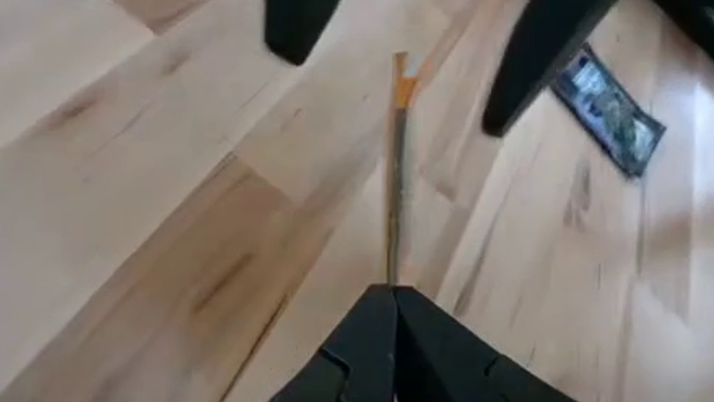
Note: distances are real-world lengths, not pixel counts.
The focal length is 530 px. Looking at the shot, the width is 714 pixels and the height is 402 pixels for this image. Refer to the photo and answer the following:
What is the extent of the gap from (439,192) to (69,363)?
14.5 centimetres

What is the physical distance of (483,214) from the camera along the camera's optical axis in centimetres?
22.4

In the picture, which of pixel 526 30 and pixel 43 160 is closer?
pixel 526 30

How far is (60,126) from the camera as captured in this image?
15.0cm

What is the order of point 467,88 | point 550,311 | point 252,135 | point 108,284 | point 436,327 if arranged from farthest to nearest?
point 467,88 → point 550,311 → point 252,135 → point 108,284 → point 436,327

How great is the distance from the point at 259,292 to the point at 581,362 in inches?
5.47

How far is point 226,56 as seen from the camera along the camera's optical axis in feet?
0.631

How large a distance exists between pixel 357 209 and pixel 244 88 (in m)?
0.059

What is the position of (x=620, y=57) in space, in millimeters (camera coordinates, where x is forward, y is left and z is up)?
(367, -182, 98)

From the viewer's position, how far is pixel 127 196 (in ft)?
0.495

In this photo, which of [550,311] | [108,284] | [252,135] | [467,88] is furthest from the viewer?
[467,88]

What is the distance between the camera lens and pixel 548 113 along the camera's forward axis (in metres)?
0.287

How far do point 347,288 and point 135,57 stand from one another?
0.336 feet

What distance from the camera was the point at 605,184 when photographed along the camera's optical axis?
283 mm

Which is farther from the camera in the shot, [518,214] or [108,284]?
[518,214]

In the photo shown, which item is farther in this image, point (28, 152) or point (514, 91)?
point (28, 152)

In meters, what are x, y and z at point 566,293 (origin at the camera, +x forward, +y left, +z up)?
(0.228, -0.091, -0.040)

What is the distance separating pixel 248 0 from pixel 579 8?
0.518 ft

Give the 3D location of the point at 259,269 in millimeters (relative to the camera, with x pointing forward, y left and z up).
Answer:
(161, 30, -21)

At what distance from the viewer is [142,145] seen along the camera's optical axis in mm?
160

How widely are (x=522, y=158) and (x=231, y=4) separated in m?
0.149

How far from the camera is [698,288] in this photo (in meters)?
0.284

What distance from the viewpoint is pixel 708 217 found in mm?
328
